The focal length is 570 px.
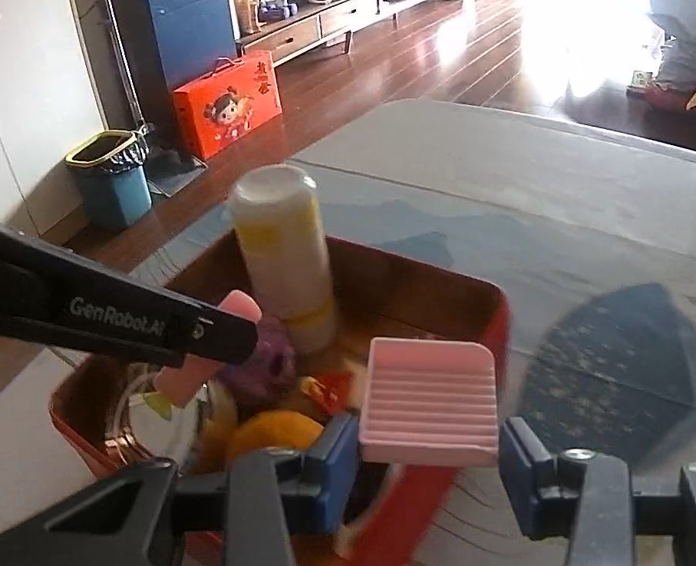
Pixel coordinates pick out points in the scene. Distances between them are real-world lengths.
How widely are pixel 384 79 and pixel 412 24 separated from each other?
110.9 cm

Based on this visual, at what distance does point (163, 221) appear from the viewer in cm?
195.7

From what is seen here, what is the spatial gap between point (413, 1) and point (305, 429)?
3.849m

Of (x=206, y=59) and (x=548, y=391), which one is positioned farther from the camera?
(x=206, y=59)

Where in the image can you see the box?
(489, 322)

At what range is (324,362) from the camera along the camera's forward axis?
34.5 centimetres

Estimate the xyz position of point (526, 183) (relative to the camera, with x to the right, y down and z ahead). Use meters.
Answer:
(0.154, -0.088, 0.477)

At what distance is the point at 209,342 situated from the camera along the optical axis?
159 mm

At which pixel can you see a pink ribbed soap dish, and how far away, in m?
(428, 405), 0.152 m

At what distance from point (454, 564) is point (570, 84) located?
2.875 meters

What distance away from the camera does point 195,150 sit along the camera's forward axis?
7.319 ft

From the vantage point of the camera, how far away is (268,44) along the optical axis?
2.551 metres

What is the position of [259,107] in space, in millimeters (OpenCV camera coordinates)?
(-402, -764, 2423)

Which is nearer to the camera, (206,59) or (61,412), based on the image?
(61,412)

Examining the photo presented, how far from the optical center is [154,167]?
218.1 cm

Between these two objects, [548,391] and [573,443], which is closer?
[573,443]

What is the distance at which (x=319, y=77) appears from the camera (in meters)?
2.936

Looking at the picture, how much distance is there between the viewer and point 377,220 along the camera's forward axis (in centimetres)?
46.1

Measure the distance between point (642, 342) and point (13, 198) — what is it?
6.490ft
